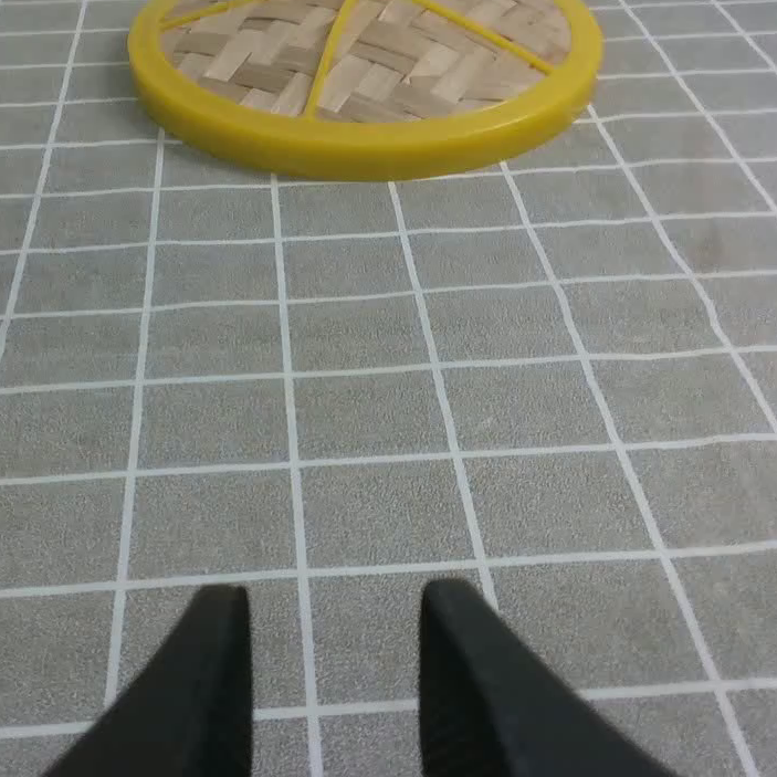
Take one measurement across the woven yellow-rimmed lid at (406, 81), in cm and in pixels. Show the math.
True span ≈ 20.6 cm
Opposite edges: (135, 81), (596, 81)
Span in the image = 596 - 135 = 461 px
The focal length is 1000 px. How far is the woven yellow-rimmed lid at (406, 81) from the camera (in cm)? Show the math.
Depth = focal length × true span / span in the image = 1000 × 20.6 / 461 = 44.7 cm
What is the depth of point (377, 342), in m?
0.341
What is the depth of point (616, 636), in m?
0.254
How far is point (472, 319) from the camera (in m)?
0.349
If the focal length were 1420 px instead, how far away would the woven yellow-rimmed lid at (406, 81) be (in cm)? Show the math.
Depth = focal length × true span / span in the image = 1420 × 20.6 / 461 = 63.5 cm
